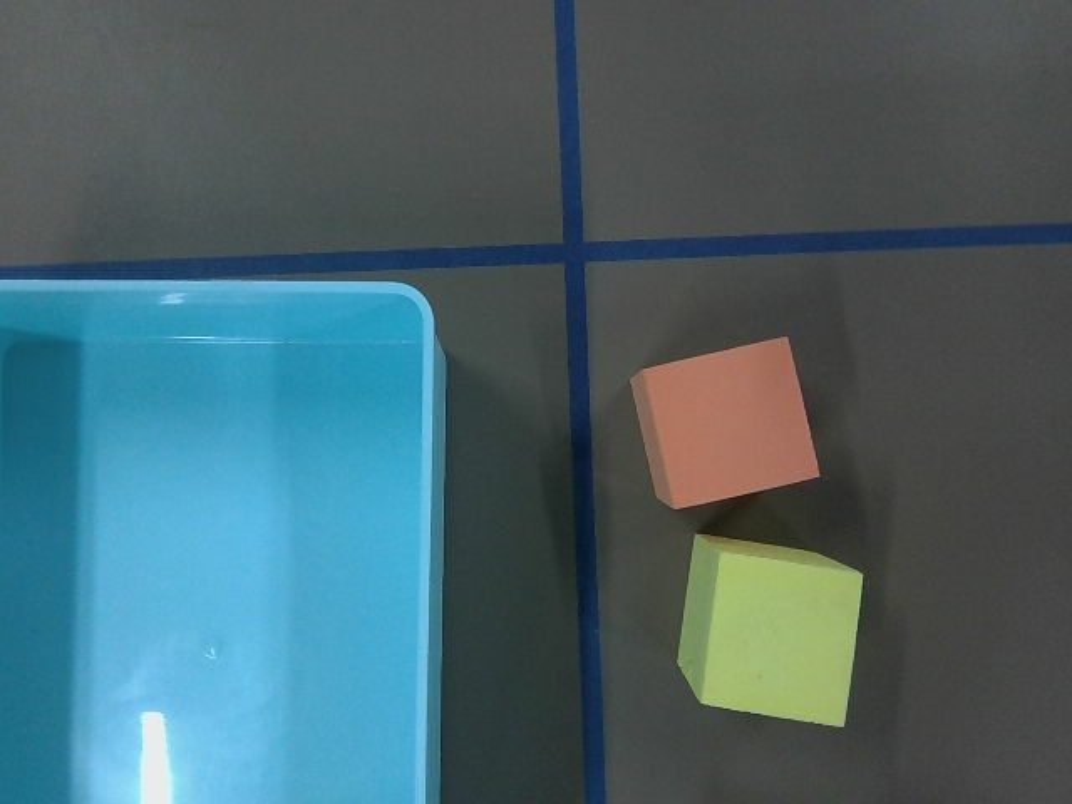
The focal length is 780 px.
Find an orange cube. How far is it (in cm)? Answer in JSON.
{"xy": [724, 419], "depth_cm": 32.6}
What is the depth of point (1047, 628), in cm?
37.9
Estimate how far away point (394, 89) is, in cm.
39.2
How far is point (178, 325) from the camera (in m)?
0.358
